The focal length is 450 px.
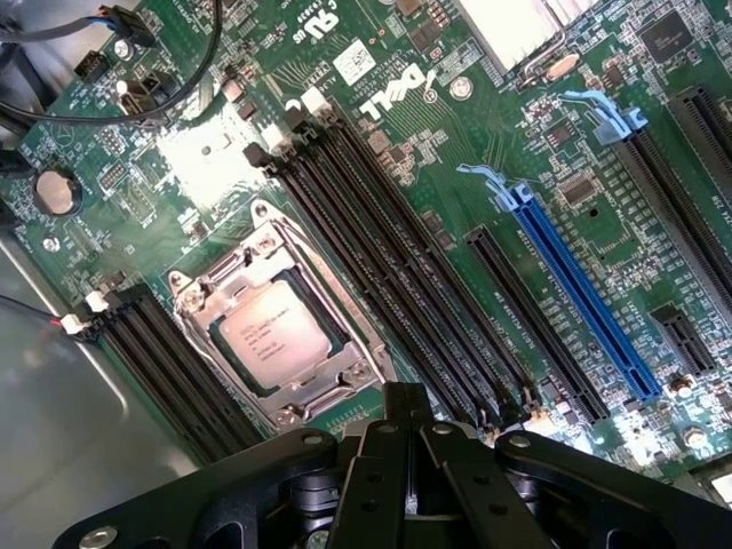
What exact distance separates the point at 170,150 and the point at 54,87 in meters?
0.079

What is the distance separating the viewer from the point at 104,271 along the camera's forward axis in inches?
8.63

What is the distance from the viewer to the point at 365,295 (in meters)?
0.187

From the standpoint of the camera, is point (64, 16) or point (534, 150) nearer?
point (534, 150)

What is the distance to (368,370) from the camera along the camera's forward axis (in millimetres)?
195

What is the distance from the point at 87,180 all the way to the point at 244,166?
81 mm

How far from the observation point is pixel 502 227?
0.570 ft

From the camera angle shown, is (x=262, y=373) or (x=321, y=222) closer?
(x=321, y=222)

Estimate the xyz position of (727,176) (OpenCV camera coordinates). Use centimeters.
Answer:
(12.1, -3.4, 14.9)

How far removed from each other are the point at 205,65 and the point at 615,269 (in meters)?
0.173

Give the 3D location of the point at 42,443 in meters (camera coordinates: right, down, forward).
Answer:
(-0.135, 0.069, 0.187)

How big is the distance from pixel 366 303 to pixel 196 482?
0.113 metres

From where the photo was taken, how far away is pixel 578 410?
184mm

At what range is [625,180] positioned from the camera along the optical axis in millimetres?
160

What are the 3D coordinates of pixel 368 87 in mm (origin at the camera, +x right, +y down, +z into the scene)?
(1, -73, 171)

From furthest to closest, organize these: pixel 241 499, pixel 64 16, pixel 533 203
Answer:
pixel 64 16 > pixel 533 203 > pixel 241 499

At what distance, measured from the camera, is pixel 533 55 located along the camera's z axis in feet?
0.512

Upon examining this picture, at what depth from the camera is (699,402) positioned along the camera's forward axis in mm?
174

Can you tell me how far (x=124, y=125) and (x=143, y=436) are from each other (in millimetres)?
151

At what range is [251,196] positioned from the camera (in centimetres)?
19.3

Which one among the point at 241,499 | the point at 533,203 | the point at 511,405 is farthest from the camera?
the point at 511,405

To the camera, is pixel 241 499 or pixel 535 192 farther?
pixel 535 192

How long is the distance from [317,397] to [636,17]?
18.8cm
